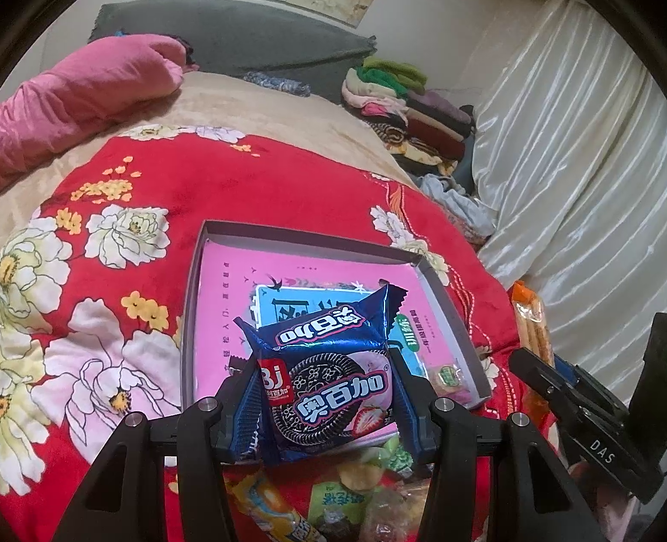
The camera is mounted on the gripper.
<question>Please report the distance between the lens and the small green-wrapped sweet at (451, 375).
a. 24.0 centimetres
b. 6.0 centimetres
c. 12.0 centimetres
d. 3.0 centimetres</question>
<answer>a. 24.0 centimetres</answer>
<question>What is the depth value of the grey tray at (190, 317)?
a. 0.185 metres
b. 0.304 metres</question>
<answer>a. 0.185 metres</answer>
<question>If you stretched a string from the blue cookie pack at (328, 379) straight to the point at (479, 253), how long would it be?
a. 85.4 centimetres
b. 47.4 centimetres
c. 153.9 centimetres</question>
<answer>c. 153.9 centimetres</answer>
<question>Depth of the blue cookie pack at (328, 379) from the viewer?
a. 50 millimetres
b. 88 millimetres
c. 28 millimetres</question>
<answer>b. 88 millimetres</answer>
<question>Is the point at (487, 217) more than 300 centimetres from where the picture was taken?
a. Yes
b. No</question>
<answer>b. No</answer>
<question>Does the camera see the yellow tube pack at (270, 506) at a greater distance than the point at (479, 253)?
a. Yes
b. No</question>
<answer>b. No</answer>
